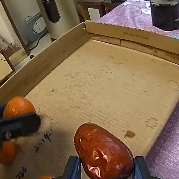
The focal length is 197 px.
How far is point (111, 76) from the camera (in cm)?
26.9
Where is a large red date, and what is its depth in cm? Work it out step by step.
Pixel: (103, 154)
Edge pixels: (84, 171), (118, 138)
Size in the image = sqrt((118 - 84)^2 + (171 - 138)^2) = 47 px
Actual size: about 2.7 cm
Distance from the camera = focal length * actual size / size in the image = 197 * 2.7 / 47 = 11.3 cm
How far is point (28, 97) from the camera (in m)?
0.275
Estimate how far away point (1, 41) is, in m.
1.789
